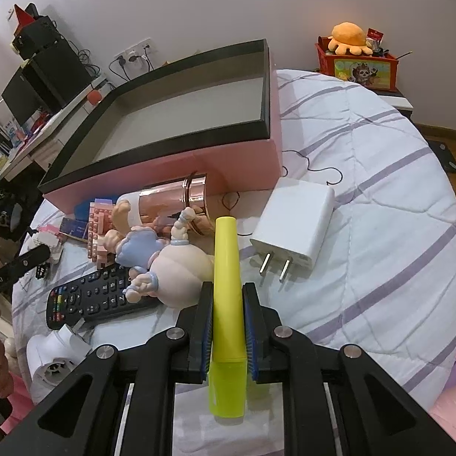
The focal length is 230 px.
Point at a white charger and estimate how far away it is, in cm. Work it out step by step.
Position in the image: (290, 233)
Endpoints: (260, 218), (323, 239)
Size in the image = sqrt((323 - 260)^2 + (239 - 218)^2) = 66 px
Physical size: about 3.9 cm
Distance = focal length * physical size / size in the image = 230 * 3.9 / 66 = 13.6 cm
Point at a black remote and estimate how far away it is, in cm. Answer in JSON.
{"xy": [93, 297], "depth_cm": 16.0}
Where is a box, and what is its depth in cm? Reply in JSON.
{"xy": [372, 72], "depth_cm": 60.3}
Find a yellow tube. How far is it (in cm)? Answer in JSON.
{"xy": [228, 372], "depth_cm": 8.4}
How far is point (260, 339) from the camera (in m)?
0.070
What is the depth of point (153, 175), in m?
0.172
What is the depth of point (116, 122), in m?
0.340
